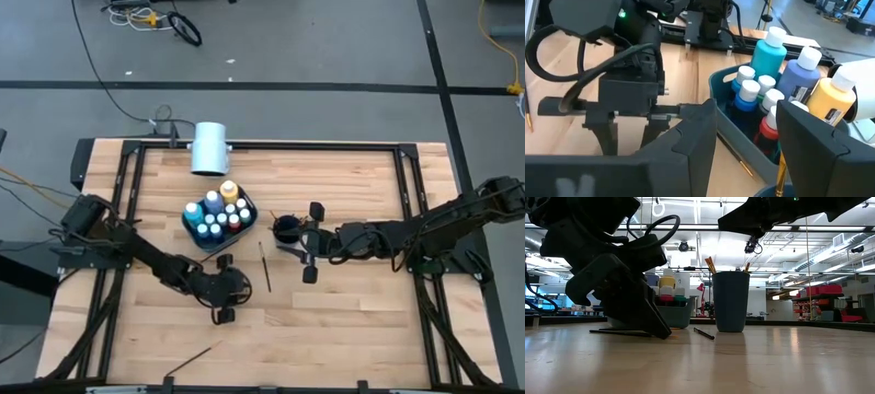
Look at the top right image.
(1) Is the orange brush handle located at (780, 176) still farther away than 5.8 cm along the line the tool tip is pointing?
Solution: Nope.
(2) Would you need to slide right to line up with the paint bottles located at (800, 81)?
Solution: Yep.
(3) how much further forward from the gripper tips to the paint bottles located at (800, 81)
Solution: 189 mm.
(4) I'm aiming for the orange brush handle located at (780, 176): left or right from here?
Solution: Right.
